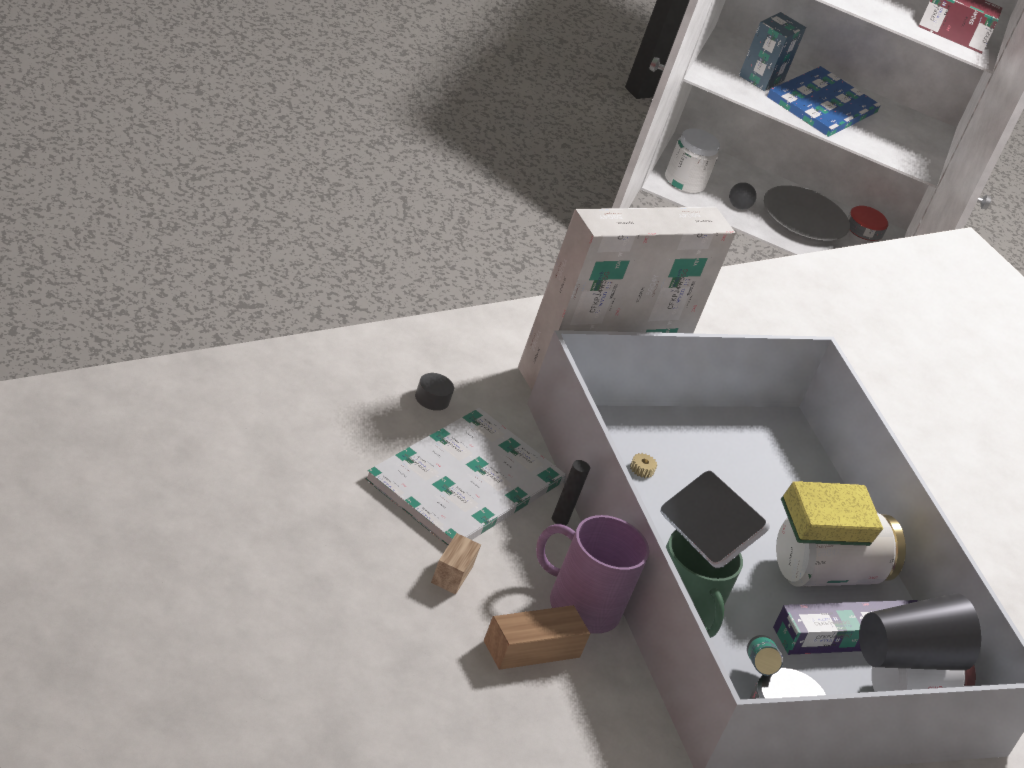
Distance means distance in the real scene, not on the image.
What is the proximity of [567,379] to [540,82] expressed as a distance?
2.122 meters

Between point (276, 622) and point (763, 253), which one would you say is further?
point (763, 253)

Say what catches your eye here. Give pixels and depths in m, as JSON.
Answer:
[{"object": "phone", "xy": [714, 518], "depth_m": 2.362}, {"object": "block", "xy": [456, 563], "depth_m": 2.336}]

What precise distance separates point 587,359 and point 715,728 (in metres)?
0.583

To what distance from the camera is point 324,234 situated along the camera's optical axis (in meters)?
3.906

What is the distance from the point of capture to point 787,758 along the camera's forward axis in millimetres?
2261

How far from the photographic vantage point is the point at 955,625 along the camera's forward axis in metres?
2.316

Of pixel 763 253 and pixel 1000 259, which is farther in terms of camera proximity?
pixel 763 253

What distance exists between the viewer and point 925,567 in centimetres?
253.9

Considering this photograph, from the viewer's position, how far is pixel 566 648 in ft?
7.558

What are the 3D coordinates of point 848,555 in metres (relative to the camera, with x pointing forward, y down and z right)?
(2.481, 0.202, 0.396)

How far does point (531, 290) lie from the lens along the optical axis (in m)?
3.953

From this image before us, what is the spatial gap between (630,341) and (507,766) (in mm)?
652

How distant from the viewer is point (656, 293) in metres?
2.630

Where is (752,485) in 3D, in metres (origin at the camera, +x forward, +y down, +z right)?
(2.646, 0.127, 0.302)

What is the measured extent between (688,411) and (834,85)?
174.4 cm

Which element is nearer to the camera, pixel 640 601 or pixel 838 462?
pixel 640 601

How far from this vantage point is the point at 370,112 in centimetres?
427.8
